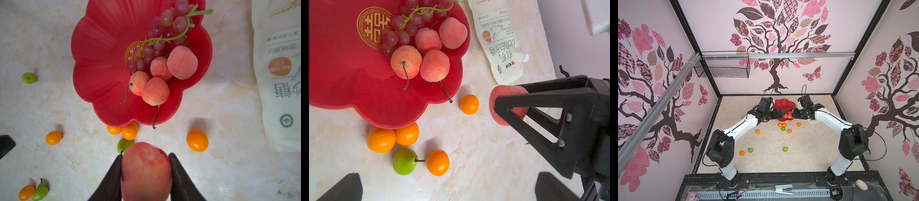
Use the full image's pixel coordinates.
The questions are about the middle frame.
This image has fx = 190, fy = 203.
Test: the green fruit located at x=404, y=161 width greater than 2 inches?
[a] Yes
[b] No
b
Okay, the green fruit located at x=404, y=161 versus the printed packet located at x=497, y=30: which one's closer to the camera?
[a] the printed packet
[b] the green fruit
b
